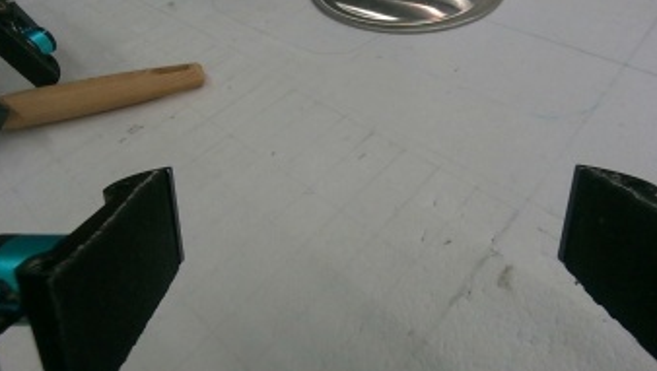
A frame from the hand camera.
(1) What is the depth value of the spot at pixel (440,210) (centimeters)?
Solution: 18.6 cm
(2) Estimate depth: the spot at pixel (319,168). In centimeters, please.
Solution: 20.5 cm
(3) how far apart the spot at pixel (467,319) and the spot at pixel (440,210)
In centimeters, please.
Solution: 4.8 cm
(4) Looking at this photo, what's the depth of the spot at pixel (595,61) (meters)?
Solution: 0.245 m
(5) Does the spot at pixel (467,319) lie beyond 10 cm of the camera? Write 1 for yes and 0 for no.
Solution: 1
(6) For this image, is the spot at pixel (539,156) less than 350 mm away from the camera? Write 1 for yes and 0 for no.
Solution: 1
